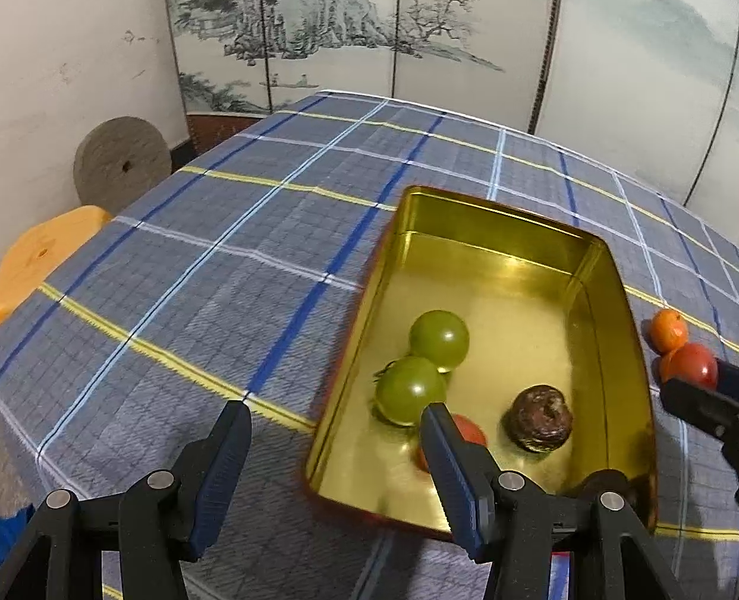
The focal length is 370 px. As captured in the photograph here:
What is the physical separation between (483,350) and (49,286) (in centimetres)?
37.4

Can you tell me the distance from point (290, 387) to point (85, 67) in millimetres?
1561

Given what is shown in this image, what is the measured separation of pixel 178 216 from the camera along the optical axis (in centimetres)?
31.6

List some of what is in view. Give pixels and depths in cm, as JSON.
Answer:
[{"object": "rectangular gold tin", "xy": [623, 327], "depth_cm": 20.5}, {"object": "orange stool seat", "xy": [40, 261], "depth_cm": 48.8}, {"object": "folding screen", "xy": [361, 12], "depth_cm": 89.2}, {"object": "grey stone disc", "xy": [122, 164], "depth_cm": 116.1}, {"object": "wrinkled dark brown fruit", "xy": [540, 417], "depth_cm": 17.7}, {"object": "worktop", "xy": [225, 243], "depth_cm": 29.0}]

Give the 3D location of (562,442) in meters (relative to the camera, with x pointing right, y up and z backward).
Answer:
(0.109, -0.077, -0.172)

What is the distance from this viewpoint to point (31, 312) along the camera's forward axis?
0.220m

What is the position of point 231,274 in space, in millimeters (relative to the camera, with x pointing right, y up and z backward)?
(-104, 20, -263)

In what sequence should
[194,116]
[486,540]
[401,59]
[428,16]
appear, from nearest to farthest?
1. [486,540]
2. [428,16]
3. [401,59]
4. [194,116]

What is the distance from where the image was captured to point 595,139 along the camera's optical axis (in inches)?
29.10

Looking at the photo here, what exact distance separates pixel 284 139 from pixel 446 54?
28.38 inches

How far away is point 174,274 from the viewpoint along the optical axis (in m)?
0.262

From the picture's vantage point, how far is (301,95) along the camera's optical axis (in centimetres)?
118.4

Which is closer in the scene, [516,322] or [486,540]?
[486,540]

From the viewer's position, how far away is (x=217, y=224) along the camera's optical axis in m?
0.308

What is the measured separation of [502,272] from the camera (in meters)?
0.286

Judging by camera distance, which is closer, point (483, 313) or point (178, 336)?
point (178, 336)

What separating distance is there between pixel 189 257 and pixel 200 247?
14 mm

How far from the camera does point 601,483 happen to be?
14.7cm
